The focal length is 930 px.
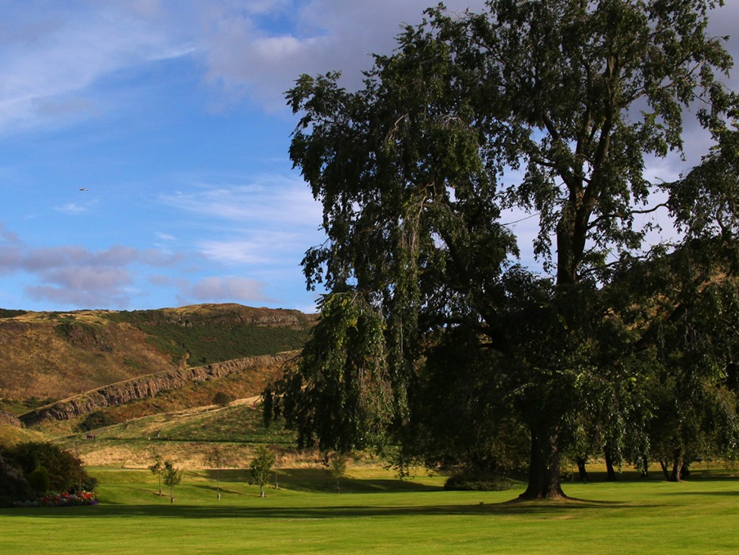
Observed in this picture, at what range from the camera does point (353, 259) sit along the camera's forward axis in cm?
2748

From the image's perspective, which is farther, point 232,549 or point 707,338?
point 707,338

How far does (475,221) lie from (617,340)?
6.00m

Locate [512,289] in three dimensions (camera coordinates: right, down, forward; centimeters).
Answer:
(448, 39, 2951)

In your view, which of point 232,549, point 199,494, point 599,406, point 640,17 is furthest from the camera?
point 199,494

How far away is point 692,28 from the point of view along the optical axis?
2965 cm

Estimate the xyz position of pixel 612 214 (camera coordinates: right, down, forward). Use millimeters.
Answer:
(7585, -1957, 29692)

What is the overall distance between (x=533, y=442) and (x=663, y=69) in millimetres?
12336

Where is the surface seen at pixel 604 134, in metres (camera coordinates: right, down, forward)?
(7.35, -4.45, 29.95)

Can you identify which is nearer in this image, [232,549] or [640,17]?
[232,549]

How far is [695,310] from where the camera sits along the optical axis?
1054 inches

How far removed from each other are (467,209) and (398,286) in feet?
16.1

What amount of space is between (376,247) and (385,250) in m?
0.54

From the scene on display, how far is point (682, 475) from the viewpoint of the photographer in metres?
63.5

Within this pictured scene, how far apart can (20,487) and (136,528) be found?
1974 centimetres

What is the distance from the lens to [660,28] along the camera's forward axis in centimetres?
2986

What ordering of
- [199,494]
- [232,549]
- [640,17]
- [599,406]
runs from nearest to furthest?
[232,549], [599,406], [640,17], [199,494]

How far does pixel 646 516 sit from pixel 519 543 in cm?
878

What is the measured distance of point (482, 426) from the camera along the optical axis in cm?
2744

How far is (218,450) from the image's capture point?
67604mm

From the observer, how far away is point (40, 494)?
1535 inches

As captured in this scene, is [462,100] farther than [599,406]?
Yes

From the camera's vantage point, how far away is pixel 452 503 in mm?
34231
